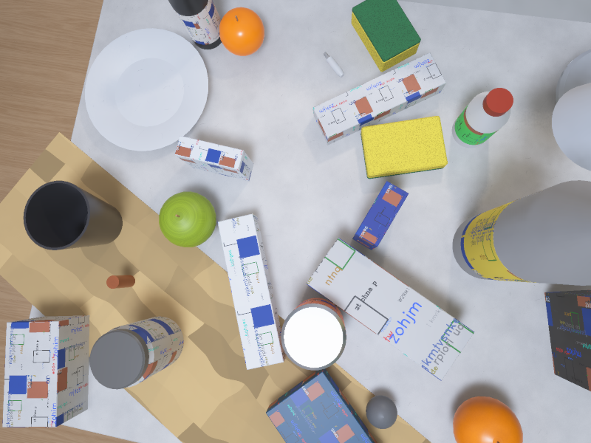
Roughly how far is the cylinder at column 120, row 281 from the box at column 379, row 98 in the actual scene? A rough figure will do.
approximately 17 inches
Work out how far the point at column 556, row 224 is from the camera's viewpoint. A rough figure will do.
approximately 14 inches
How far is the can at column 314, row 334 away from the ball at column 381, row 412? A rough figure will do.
approximately 6 inches
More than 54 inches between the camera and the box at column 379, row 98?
no
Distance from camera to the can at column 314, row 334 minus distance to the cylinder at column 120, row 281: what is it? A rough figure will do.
approximately -4 inches
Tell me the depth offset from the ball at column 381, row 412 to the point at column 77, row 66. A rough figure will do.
approximately 45 inches
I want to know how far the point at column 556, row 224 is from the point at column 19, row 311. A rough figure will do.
approximately 70 inches
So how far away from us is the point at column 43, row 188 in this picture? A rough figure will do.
approximately 21 inches
